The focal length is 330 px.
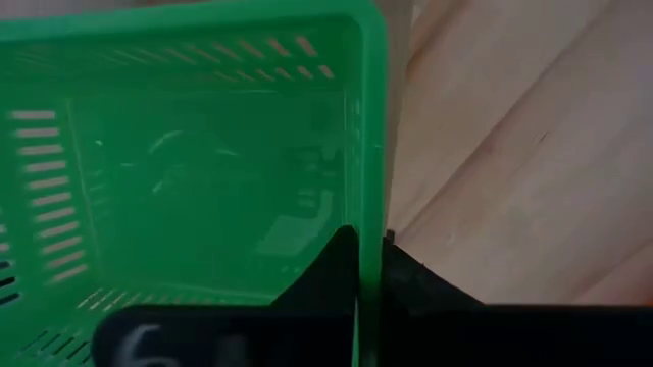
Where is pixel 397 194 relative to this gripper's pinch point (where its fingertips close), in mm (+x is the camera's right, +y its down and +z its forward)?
(47, -13, 166)

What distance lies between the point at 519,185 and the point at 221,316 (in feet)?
0.881

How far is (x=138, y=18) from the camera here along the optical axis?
0.091 metres

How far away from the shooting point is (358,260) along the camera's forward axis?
8.3 cm

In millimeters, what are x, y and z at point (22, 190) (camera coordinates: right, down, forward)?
(-178, 2, 191)

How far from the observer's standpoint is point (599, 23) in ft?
0.702

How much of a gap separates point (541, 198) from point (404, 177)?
0.341 ft

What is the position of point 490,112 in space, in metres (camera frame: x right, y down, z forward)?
(0.119, -0.055, 0.243)

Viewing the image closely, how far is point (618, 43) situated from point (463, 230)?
0.163 metres

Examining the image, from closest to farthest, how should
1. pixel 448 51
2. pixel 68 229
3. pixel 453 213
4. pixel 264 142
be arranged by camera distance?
pixel 264 142 → pixel 68 229 → pixel 448 51 → pixel 453 213

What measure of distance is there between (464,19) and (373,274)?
0.732 ft

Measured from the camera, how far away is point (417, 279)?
0.227ft

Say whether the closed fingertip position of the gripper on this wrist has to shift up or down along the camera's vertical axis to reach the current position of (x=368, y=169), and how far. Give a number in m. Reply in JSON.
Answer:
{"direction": "up", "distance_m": 0.023}

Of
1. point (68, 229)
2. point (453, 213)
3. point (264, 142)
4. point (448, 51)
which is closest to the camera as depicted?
point (264, 142)

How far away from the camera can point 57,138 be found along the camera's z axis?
0.657 ft

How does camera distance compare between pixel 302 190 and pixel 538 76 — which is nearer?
pixel 302 190

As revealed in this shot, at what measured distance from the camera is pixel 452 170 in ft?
0.854

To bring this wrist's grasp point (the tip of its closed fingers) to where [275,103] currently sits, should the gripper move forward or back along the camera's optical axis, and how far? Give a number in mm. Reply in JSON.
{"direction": "forward", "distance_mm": 72}

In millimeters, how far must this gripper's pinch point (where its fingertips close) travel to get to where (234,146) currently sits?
113

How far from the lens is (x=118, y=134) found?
203mm

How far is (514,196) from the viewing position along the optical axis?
25.5 cm

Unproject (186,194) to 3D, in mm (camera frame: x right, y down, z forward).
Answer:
(-89, 5, 206)

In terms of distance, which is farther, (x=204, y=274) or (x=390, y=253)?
(x=204, y=274)

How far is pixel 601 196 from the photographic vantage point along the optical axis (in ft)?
0.791

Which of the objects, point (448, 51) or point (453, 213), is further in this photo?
point (453, 213)

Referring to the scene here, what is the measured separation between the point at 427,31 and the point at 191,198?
200 millimetres

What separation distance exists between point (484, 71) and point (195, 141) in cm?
20.3
